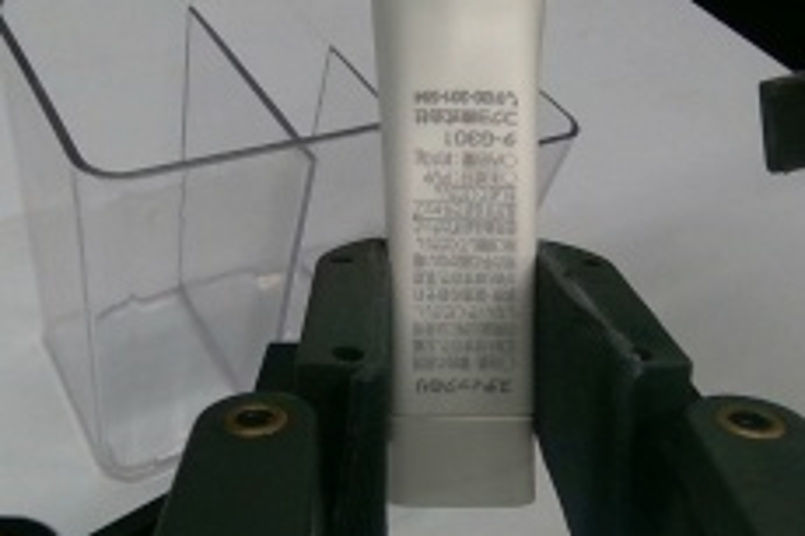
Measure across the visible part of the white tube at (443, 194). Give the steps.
True size ≈ 1.8 cm
Edge pixels: (386, 194), (537, 194)
Size in the image = 537 - 386 = 151 px
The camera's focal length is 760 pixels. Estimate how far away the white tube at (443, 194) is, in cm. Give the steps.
Distance = focal length * true size / size in the image = 760 * 1.8 / 151 = 9.1 cm
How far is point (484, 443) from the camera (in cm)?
10.3
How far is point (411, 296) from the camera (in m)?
0.10
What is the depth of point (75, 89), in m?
0.17
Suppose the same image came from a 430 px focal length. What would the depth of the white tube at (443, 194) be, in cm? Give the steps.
Distance = focal length * true size / size in the image = 430 * 1.8 / 151 = 5.1 cm
